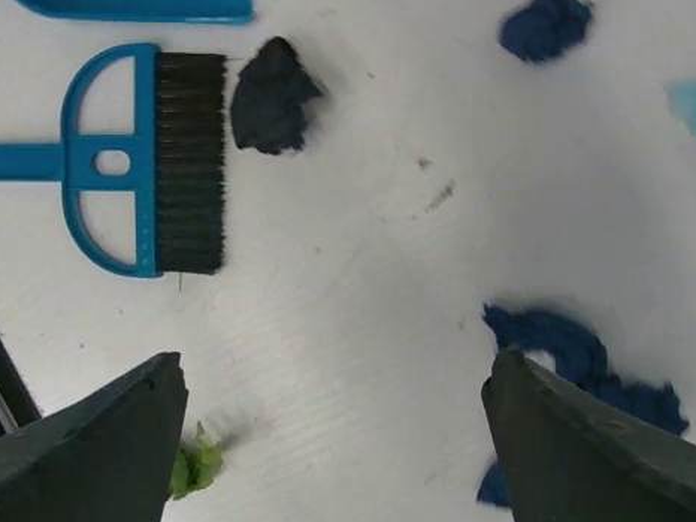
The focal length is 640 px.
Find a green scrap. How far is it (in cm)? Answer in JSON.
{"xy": [197, 464], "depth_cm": 31.2}
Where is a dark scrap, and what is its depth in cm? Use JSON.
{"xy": [277, 87], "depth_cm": 26.4}
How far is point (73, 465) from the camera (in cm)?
8.7
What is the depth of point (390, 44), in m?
0.276
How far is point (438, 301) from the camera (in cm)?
28.4
